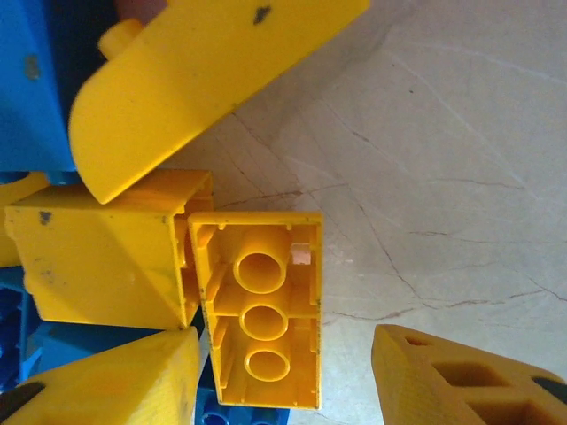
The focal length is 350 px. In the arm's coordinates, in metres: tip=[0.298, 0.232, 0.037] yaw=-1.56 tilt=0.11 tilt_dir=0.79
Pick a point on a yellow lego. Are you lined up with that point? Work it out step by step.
Yellow lego: at (259, 260)
Spot straight below the gripper: (285, 337)
Error right in the picture: about -0.008 m
Error up in the picture: about 0.022 m
Picture right, in the arm's axes = (cos(yaw), sin(yaw)) = (cos(-1.56), sin(-1.56)) = (0.011, -1.000)
Picture up, in the arm's axes = (-sin(yaw), cos(yaw)) = (1.000, 0.011)
Move = error right * picture right + error up * picture up = -0.008 * (0.011, -1.000) + 0.022 * (1.000, 0.011) = (0.022, 0.008) m
New position = tip + move = (0.298, 0.232) + (0.022, 0.008) = (0.320, 0.240) m
Distance to move = sqrt(0.022^2 + 0.008^2) = 0.023 m
Lined up (within 0.02 m)? 0.023 >= 0.02, so no
